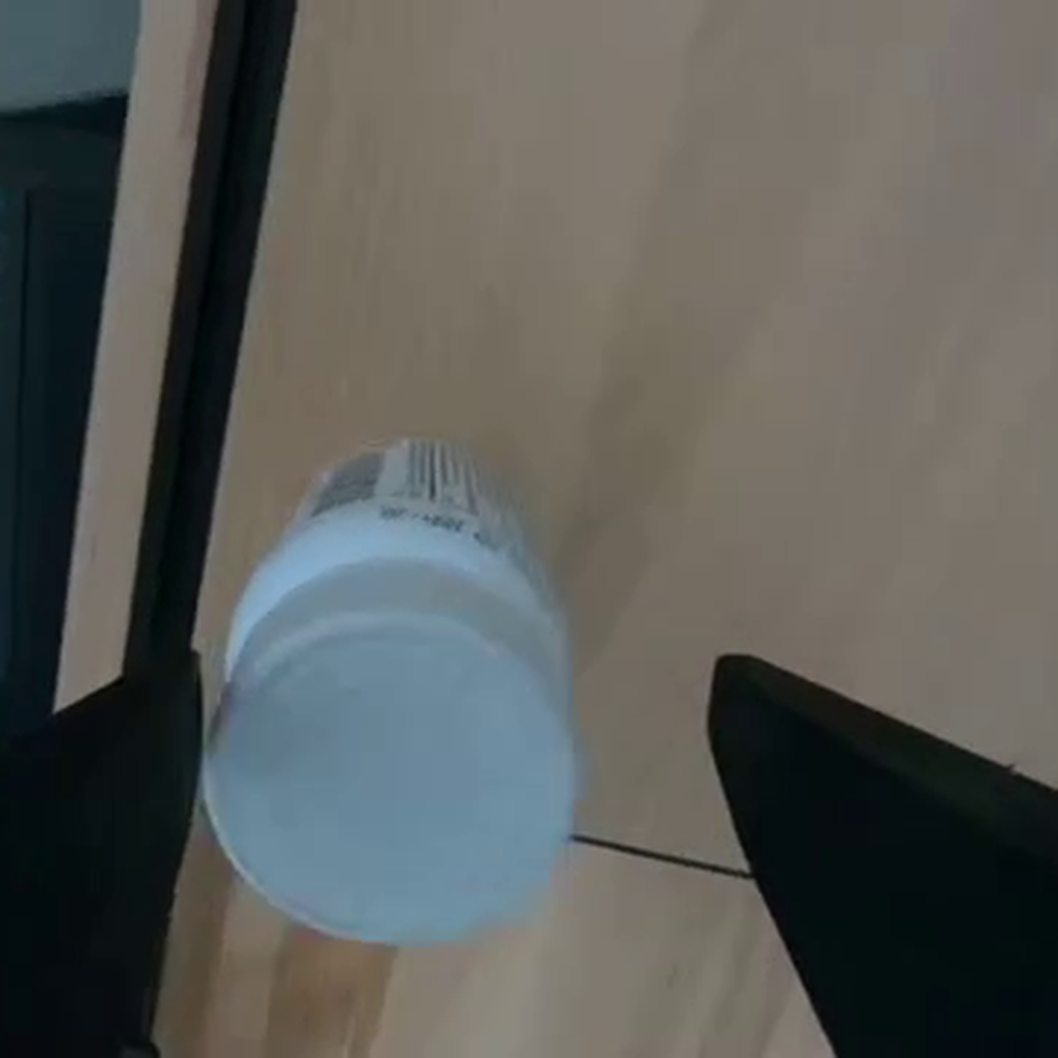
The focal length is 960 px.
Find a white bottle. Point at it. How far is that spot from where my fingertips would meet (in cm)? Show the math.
Where the fingertips would meet: pixel (479, 704), depth ≈ 11.0 cm
White bottle: pixel (392, 697), depth ≈ 10.5 cm
Forward = object depth - fingertip depth = 10.5 - 11.0 = -0.5 cm
Right of the fingertips ≈ -1.0 cm
Down from the fingertips ≈ -0.1 cm
Distance = √(forward² + right² + down²) = √((-0.5)² + (-1.0)² + (-0.1)²) = 1.1 cm
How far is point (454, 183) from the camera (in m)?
0.177
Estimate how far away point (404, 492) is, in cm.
14.0
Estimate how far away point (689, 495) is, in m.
0.189
